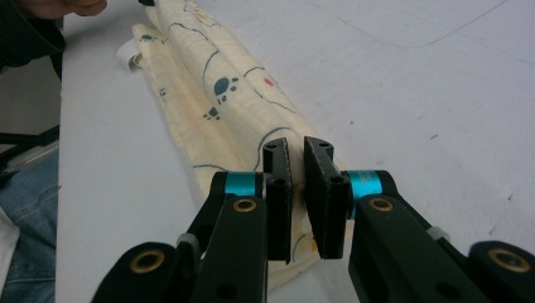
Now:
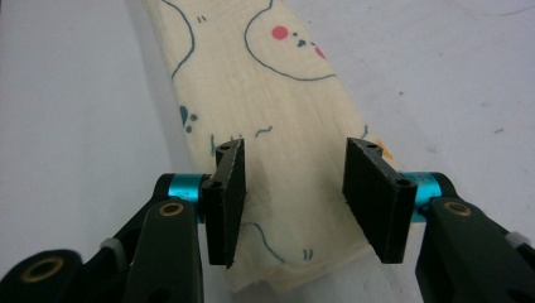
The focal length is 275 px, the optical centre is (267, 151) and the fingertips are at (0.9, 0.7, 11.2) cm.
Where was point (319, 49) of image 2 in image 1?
[288, 99]
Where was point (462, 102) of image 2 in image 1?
[401, 120]
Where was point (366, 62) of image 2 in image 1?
[322, 104]
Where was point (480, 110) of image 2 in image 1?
[416, 123]
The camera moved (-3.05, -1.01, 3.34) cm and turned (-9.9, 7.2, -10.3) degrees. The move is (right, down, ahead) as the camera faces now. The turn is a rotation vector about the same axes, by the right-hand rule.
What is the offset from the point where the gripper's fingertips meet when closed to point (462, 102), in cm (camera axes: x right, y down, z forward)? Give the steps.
Same point in image 1: (401, 120)
Lens distortion: small
Without the rotation = (401, 120) rotated by (9.9, -7.2, 10.3) degrees = (371, 95)
Parallax in x = 371 − 462 = -91 px
Pixels from centre = 371 − 267 = 104 px
Depth = (focal length × move right − pixels from centre × move ahead) / parallax = (275 × (-3.05) − 104 × 3.34) / (-91) = (-838.75 − 347.36) / (-91) = -1186.11 / (-91) = 13.0 cm
Right of the camera = (x − centre x) × depth / focal length = (462 − 267) × 13.0 / 275 = 9.2 cm
Down from the camera = (y − centre y) × depth / focal length = (102 − 151) × 13.0 / 275 = -2.3 cm
From the fingertips = (right, down, depth) − fingertips = (9.2, -2.3, 13.0) − (0.9, 0.7, 11.2) = (8.3, -3.0, 1.8) cm
Is that point where the fingertips would close? no
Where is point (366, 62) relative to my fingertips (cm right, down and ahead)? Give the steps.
Same point in image 1: (322, 104)
Lens distortion: small
Without the rotation = (322, 104) rotated by (9.9, -7.2, 10.3) degrees = (300, 63)
Parallax in x = 300 − 366 = -66 px
Pixels from centre = 300 − 267 = 33 px
Depth = (focal length × move right − pixels from centre × move ahead) / parallax = (275 × (-3.05) − 33 × 3.34) / (-66) = (-838.75 − 110.22) / (-66) = -948.97 / (-66) = 14.4 cm
Right of the camera = (x − centre x) × depth / focal length = (366 − 267) × 14.4 / 275 = 5.2 cm
Down from the camera = (y − centre y) × depth / focal length = (62 − 151) × 14.4 / 275 = -4.7 cm
From the fingertips = (right, down, depth) − fingertips = (5.2, -4.7, 14.4) − (0.9, 0.7, 11.2) = (4.3, -5.4, 3.2) cm
Is that point where the fingertips would close? no
